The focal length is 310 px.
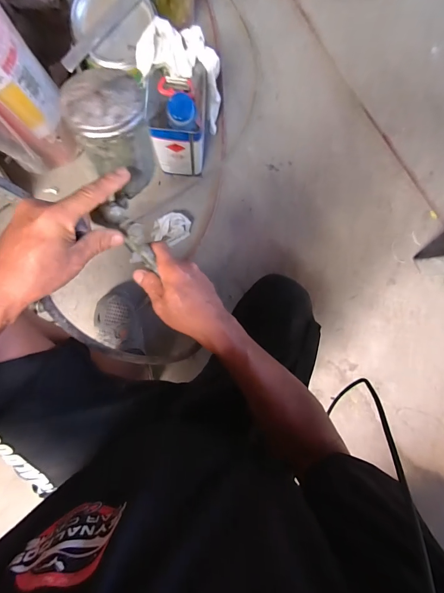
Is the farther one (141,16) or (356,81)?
(356,81)

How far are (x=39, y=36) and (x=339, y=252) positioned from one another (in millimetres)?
927

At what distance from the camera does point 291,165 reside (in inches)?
32.56

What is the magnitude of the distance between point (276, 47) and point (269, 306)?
69.0cm

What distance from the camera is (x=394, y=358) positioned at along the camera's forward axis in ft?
2.774

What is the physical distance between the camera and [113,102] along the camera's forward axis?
294 mm

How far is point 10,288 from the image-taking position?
272 mm

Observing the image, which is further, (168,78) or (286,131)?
(286,131)

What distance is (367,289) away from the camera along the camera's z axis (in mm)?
840

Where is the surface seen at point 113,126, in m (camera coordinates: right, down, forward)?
(-0.102, -0.161, 0.292)

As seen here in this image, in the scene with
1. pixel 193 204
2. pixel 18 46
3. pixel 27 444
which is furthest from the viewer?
pixel 193 204

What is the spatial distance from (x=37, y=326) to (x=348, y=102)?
899mm

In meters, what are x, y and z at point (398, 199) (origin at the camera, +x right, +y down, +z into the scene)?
(0.474, -0.261, 0.829)

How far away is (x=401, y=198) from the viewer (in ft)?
2.717

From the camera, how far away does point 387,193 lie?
2.723 feet

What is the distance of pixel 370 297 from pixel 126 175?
737mm

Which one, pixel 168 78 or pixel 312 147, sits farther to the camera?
pixel 312 147

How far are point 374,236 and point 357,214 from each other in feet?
0.249

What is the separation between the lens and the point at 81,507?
26.4cm

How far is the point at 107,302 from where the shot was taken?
73.1cm

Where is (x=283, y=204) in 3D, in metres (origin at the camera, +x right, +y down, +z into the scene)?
(0.166, -0.248, 0.832)

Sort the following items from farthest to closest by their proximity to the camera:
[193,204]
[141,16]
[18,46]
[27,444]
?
[193,204] > [141,16] > [18,46] > [27,444]

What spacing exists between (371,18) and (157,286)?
3.230 ft
